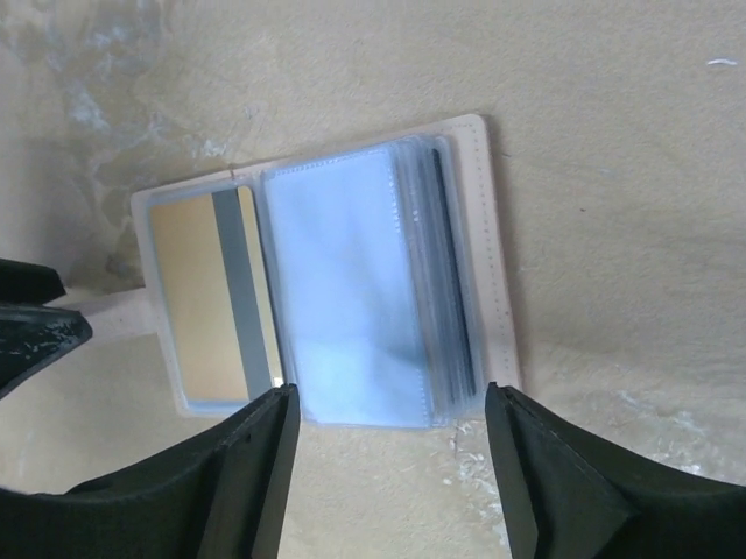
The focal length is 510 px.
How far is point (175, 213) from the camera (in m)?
0.218
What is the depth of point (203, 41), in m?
0.200
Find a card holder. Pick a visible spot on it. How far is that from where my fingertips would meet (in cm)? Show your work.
Where the fingertips would meet: pixel (393, 376), depth ≈ 14.8 cm
Card holder: pixel (319, 291), depth ≈ 18.0 cm
Forward = object depth − fingertip depth = 18.0 − 14.8 = 3.2 cm
Right of the fingertips ≈ -2.6 cm
Down from the fingertips ≈ -2.4 cm
Distance = √(forward² + right² + down²) = √(3.2² + (-2.6)² + (-2.4)²) = 4.8 cm
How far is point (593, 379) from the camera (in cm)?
17.2
